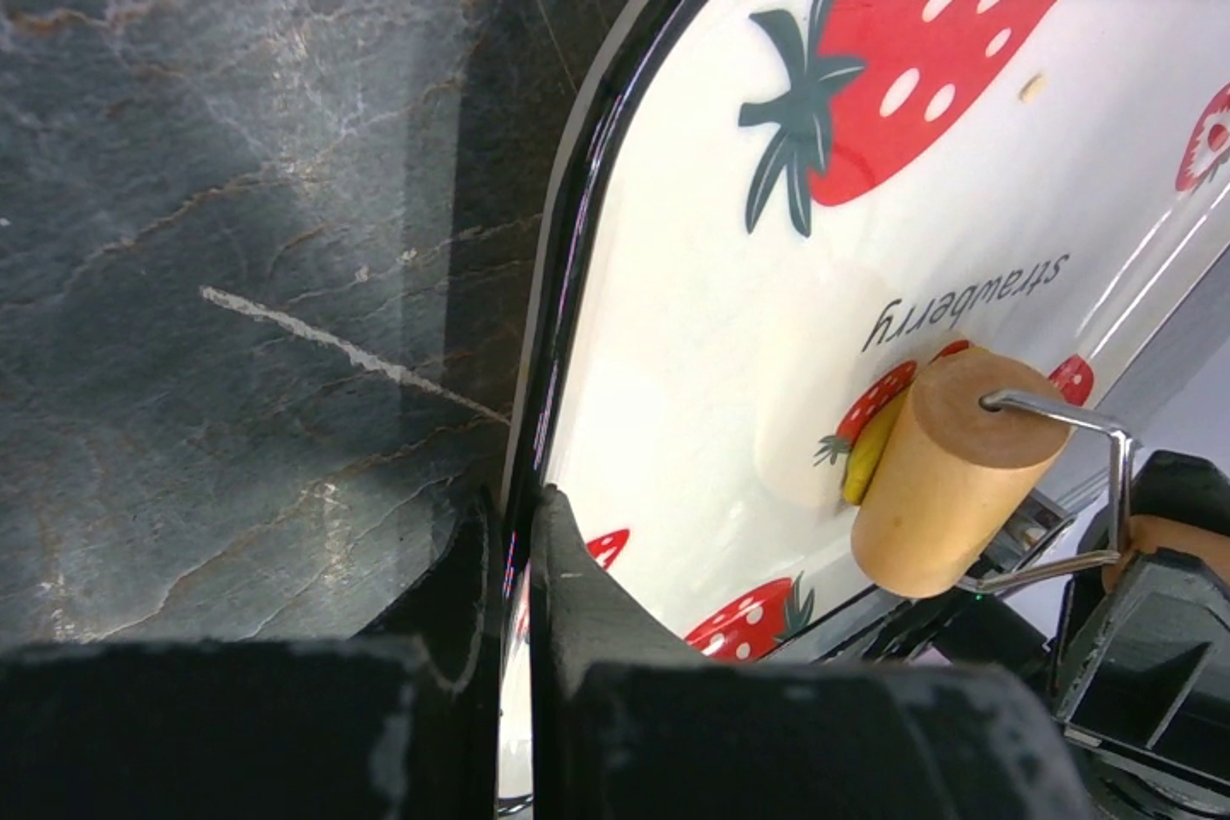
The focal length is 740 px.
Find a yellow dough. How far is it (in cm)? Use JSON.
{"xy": [872, 455], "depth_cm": 25.7}
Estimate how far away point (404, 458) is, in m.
0.133
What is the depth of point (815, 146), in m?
0.138
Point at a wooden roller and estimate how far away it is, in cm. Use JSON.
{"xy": [955, 474], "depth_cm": 21.3}
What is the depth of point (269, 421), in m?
0.111
